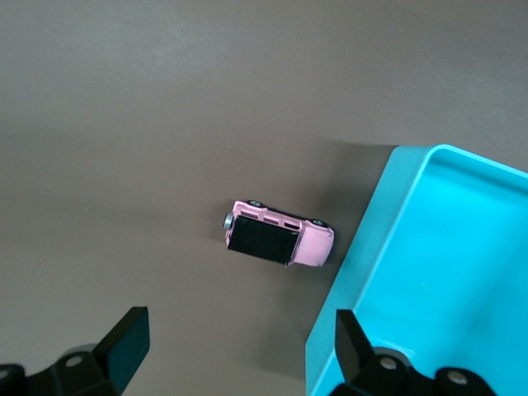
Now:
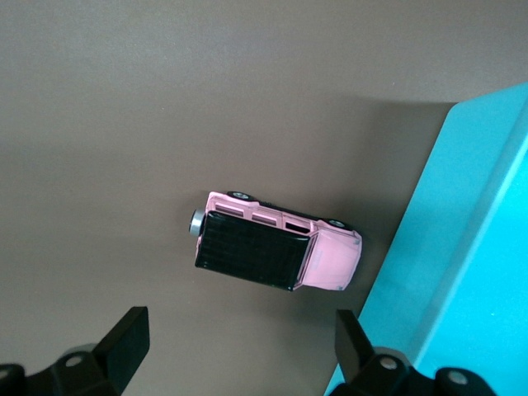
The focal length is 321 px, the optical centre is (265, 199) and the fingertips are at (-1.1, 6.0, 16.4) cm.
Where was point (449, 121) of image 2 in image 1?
[391, 158]
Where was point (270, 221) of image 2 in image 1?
[275, 221]
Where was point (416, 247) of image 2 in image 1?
[365, 239]
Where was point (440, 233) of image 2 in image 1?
[377, 230]
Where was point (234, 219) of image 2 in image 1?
[252, 220]
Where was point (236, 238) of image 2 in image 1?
[253, 232]
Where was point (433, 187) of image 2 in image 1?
[378, 202]
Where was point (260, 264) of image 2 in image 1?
[268, 248]
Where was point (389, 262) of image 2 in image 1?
[351, 249]
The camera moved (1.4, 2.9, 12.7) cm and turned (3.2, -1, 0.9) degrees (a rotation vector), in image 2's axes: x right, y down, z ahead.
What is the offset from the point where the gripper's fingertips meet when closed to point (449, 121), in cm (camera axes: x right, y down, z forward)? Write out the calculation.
In image 1: (391, 158)
Lens distortion: small
Without the rotation = (391, 158) rotated by (-3.2, 1, -0.9) degrees = (396, 174)
Shift in x = 396 - 449 = -53 px
Pixels from centre = 396 - 265 = 131 px
Depth = (focal length * move right - pixels from centre * move ahead) / shift = (321 * 1.4 - 131 * 12.7) / (-53) = (449.4 - 1663.7) / (-53) = -1214.3 / (-53) = 22.9 cm
Right of the camera = (x - centre x) * depth / focal length = (449 - 265) * 22.9 / 321 = 13.1 cm
Down from the camera = (y - centre y) * depth / focal length = (121 - 199) * 22.9 / 321 = -5.6 cm
Offset = (right, down, depth) - fingertips = (13.1, -5.6, 22.9) - (-1.1, 6.0, 16.4) = (14.2, -11.6, 6.5) cm
Between the fingers? no
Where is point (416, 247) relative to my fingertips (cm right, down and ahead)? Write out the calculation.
In image 1: (365, 239)
Lens distortion: small
Without the rotation = (365, 239) rotated by (-3.2, 1, -0.9) degrees = (373, 256)
Shift in x = 373 - 416 = -43 px
Pixels from centre = 373 - 265 = 108 px
Depth = (focal length * move right - pixels from centre * move ahead) / shift = (321 * 1.4 - 108 * 12.7) / (-43) = (449.4 - 1371.6) / (-43) = -922.2 / (-43) = 21.4 cm
Right of the camera = (x - centre x) * depth / focal length = (416 - 265) * 21.4 / 321 = 10.1 cm
Down from the camera = (y - centre y) * depth / focal length = (247 - 199) * 21.4 / 321 = 3.2 cm
Offset = (right, down, depth) - fingertips = (10.1, 3.2, 21.4) - (-1.1, 6.0, 16.4) = (11.2, -2.8, 5.0) cm
Between the fingers? no
